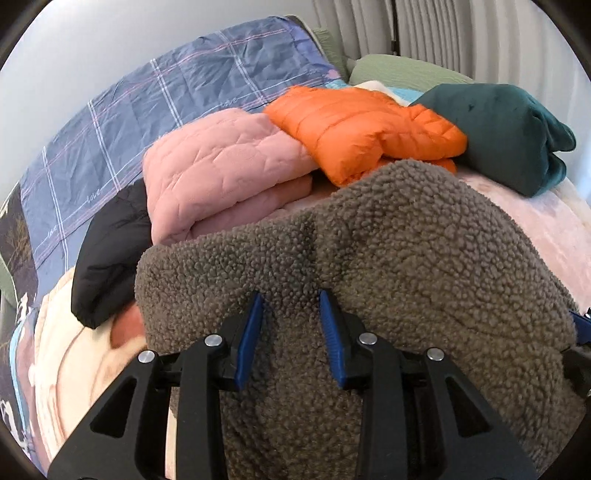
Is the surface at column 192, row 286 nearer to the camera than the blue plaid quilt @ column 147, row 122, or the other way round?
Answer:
the surface at column 192, row 286
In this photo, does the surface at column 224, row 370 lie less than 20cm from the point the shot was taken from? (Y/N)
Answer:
Y
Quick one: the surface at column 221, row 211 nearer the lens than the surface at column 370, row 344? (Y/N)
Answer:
N
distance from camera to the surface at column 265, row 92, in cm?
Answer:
~72.7cm
